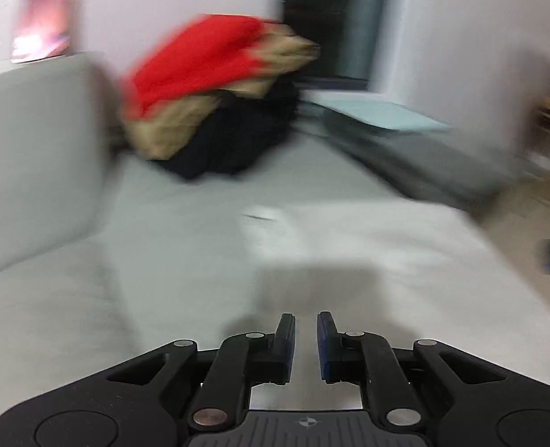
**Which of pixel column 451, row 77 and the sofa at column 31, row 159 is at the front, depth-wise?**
The sofa at column 31, row 159

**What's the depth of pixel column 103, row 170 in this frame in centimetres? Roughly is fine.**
40 centimeters

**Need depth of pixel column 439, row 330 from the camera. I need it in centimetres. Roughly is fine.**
17 centimeters

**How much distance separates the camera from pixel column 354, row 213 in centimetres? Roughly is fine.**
26 centimeters

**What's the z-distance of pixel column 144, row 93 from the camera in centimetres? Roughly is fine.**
33 centimeters

